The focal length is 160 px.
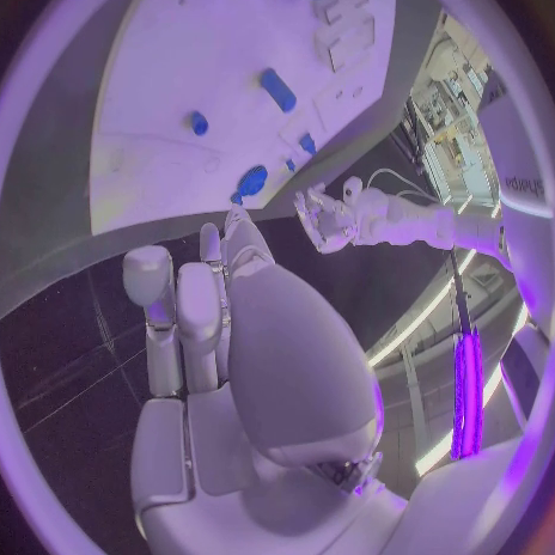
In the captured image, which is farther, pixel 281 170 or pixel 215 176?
pixel 281 170

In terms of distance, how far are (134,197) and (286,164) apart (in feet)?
0.856

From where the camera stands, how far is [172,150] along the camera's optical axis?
0.127m

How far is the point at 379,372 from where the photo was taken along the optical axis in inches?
96.17

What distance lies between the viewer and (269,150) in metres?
0.237

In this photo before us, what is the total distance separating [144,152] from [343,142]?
0.470m

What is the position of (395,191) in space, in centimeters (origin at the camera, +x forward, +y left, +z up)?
(59.5, -54.7, 31.5)

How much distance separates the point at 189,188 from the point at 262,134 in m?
0.120

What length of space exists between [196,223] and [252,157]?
5.85 inches

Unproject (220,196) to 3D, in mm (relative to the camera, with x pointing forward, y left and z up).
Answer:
(266, 102, 117)

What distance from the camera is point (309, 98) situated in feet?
0.565

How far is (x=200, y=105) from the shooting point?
10.5 cm

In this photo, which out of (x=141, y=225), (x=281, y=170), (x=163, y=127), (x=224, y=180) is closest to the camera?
(x=163, y=127)

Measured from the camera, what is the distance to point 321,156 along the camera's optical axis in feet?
1.251

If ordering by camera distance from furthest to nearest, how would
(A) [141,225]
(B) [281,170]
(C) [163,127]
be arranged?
1. (B) [281,170]
2. (A) [141,225]
3. (C) [163,127]

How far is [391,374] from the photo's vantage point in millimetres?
2224

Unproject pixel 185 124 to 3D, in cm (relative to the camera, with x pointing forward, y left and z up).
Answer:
(11.2, 8.6, 11.7)

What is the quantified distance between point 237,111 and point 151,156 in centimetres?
9.8

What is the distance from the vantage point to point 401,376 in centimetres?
206.4

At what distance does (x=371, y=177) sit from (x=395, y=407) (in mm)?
2679

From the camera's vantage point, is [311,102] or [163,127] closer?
[163,127]

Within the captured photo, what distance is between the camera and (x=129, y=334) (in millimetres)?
510

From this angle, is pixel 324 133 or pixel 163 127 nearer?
pixel 163 127
